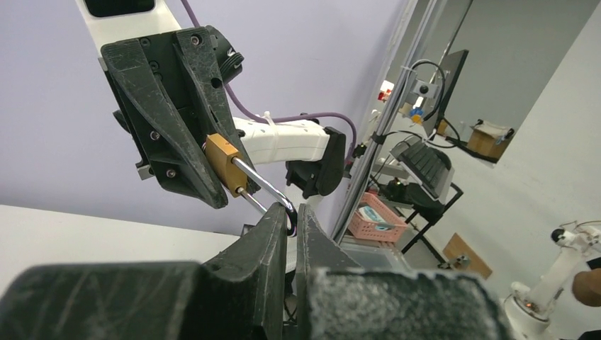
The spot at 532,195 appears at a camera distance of 2186 millimeters.
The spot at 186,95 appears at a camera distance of 217 millimeters.
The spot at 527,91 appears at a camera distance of 2388 millimeters.
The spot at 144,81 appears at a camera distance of 189 millimeters.
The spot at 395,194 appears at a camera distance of 1620 millimeters.
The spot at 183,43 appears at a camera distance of 203 millimeters.
